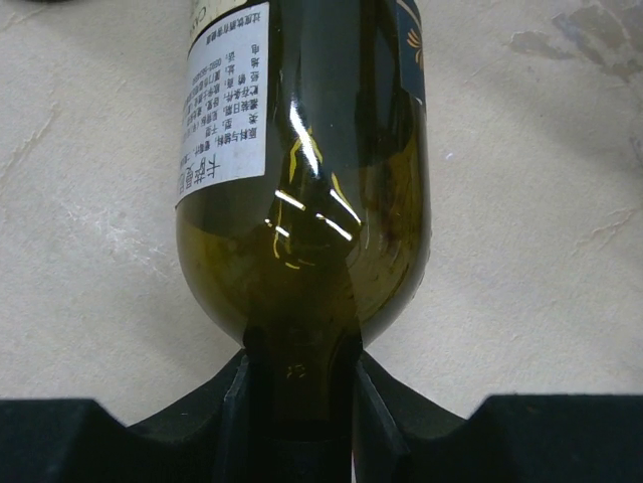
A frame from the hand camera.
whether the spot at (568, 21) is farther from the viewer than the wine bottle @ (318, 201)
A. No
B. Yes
B. Yes
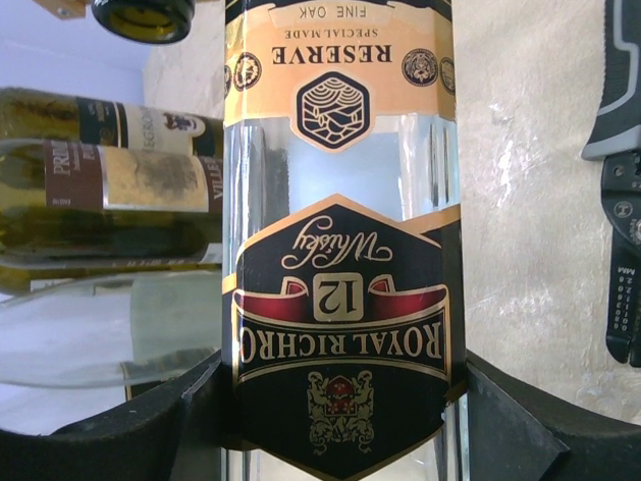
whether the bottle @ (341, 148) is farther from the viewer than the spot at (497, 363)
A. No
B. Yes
A. No
